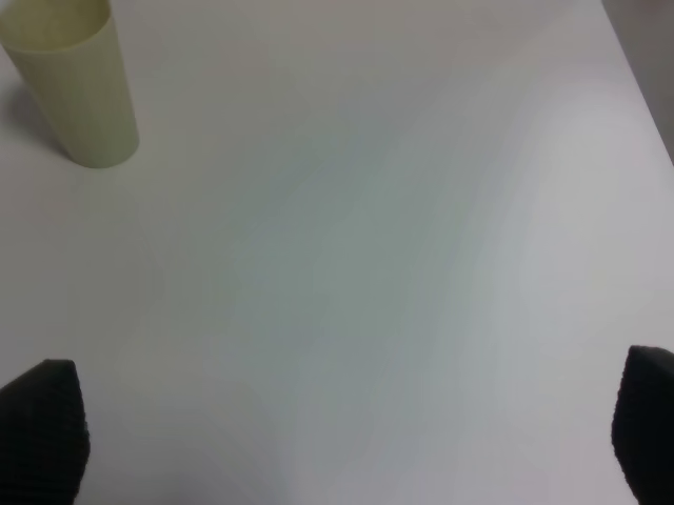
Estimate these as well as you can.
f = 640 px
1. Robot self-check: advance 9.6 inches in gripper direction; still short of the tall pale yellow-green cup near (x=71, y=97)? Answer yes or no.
Yes
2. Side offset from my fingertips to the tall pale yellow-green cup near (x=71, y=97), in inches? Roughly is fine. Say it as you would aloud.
Six inches to the left
